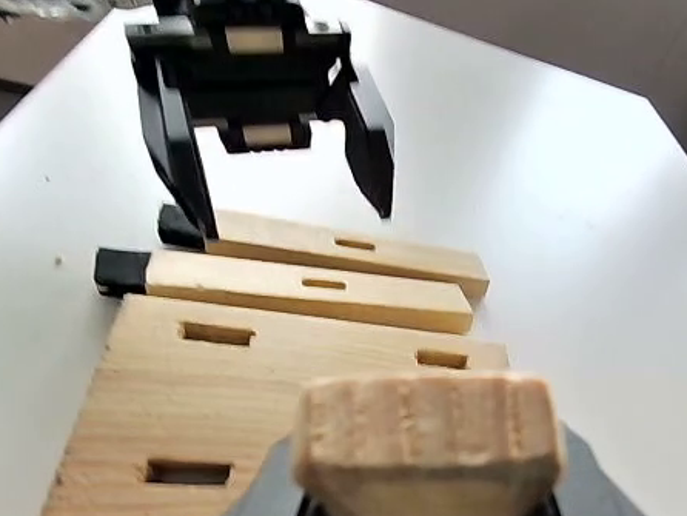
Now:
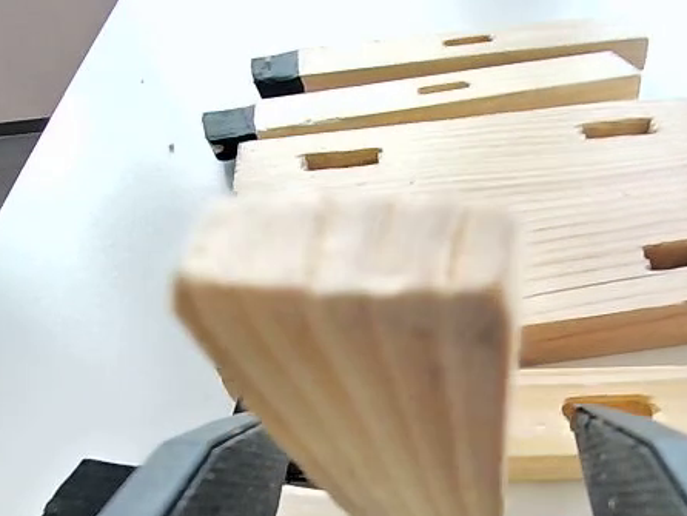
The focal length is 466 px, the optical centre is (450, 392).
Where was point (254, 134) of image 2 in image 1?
[143, 287]
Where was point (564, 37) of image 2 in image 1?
[429, 263]
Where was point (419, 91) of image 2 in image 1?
[303, 282]
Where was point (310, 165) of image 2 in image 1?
[186, 334]
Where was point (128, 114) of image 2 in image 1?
[24, 210]
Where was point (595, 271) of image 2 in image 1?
hidden
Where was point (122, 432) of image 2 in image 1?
out of view
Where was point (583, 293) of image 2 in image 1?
hidden
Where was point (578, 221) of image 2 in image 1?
hidden
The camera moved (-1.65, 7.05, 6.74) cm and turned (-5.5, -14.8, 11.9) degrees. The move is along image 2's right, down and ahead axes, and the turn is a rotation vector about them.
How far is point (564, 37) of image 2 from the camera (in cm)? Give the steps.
Same point in image 1: (429, 263)
Lens distortion: small
With the camera's turn undone = (429, 263) rotated by (5.5, 14.8, -11.9) degrees = (519, 206)
Disparity in y = 206 - 37 = 169 px
Pixels from centre = 206 - 392 = -186 px
Depth = (focal length * move down - pixels from centre * move ahead) / disparity = (466 * 7.05 - (-186) * 6.74) / 169 = (3285.3 - (-1253.64)) / 169 = 4538.94 / 169 = 26.9 cm
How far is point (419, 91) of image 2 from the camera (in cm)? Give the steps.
Same point in image 1: (303, 282)
Lens distortion: small
With the camera's turn undone = (303, 282) rotated by (5.5, 14.8, -11.9) degrees = (402, 261)
Disparity in y = 261 - 91 = 170 px
Pixels from centre = 261 - 392 = -131 px
Depth = (focal length * move down - pixels from centre * move ahead) / disparity = (466 * 7.05 - (-131) * 6.74) / 170 = (3285.3 - (-882.94)) / 170 = 4168.24 / 170 = 24.5 cm
